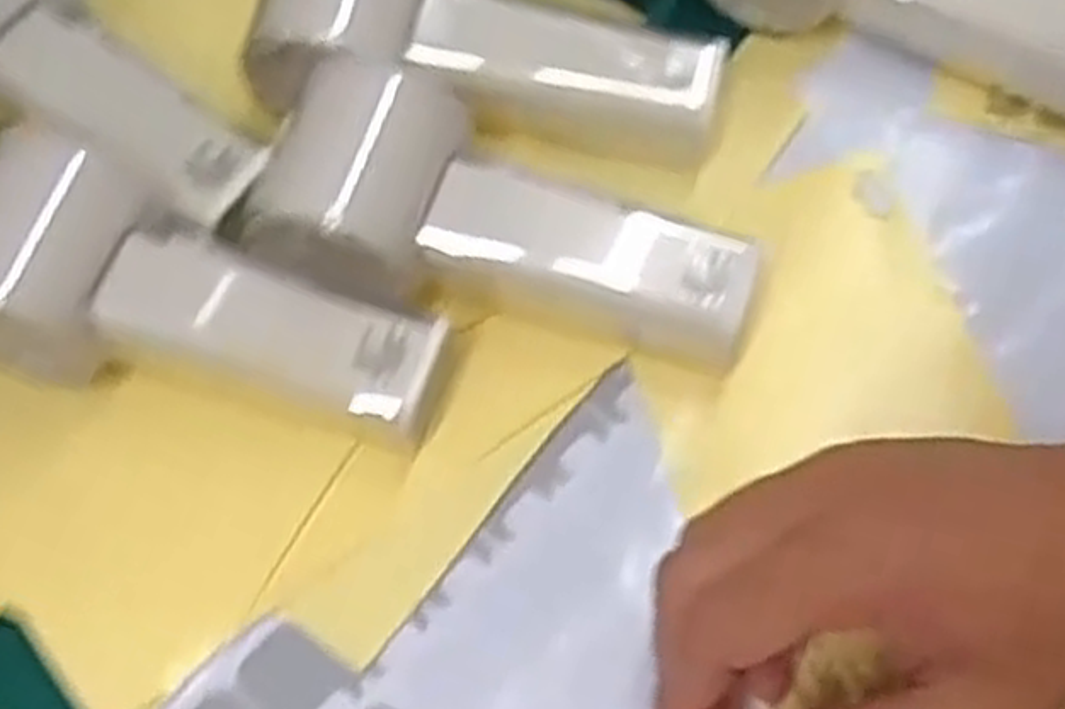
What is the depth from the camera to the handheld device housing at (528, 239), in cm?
38.7
